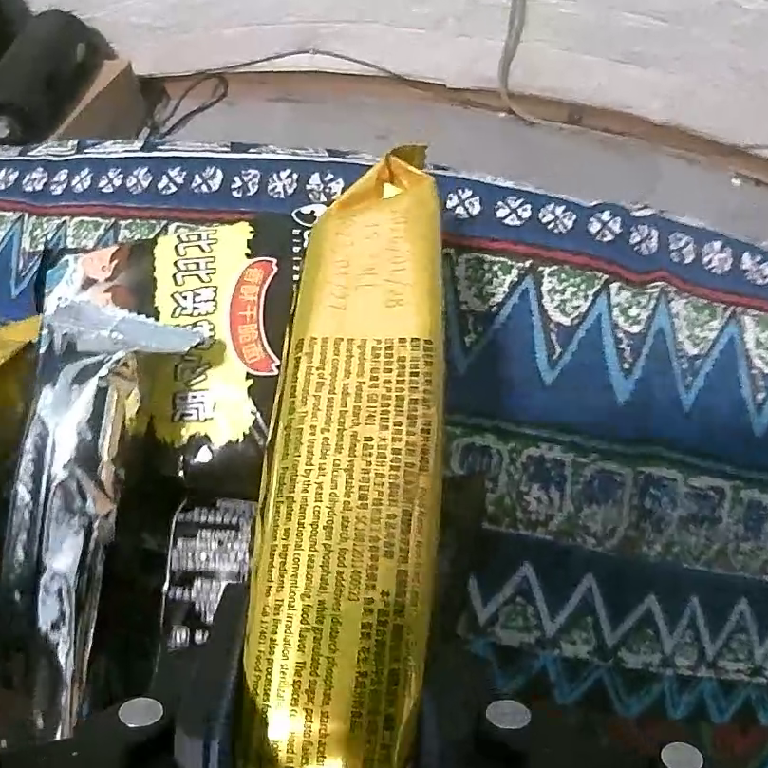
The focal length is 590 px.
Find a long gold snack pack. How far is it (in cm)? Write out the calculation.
Position in the image: (349, 509)
Opposite edges: (247, 604), (431, 623)
Size in the image = √((431 - 247)² + (623 - 604)²) = 185 px
True size ≈ 3.0 cm
Depth = focal length × true size / size in the image = 590 × 3.0 / 185 = 9.6 cm
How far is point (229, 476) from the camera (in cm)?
14.7
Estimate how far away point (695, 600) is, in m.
0.136
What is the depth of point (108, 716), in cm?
7.6
